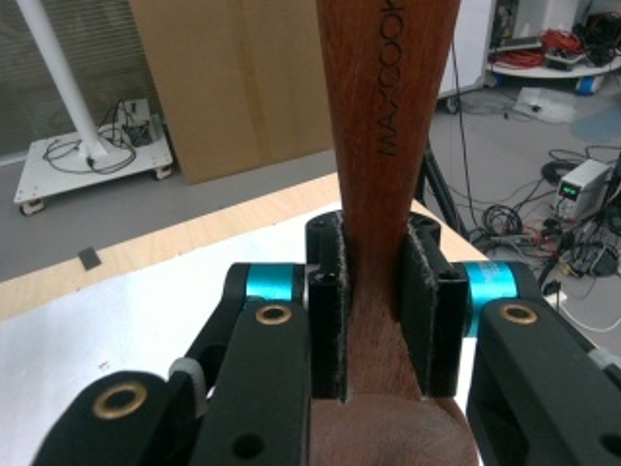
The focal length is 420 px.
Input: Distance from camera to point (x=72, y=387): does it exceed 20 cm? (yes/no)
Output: yes
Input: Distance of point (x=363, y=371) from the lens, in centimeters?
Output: 10.6 cm
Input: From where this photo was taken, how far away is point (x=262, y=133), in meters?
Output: 1.909 m
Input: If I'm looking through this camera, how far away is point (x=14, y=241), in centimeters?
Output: 171.1 cm
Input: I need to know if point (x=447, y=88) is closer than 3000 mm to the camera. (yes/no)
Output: yes
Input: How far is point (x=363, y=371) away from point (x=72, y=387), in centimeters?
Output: 39.7 cm
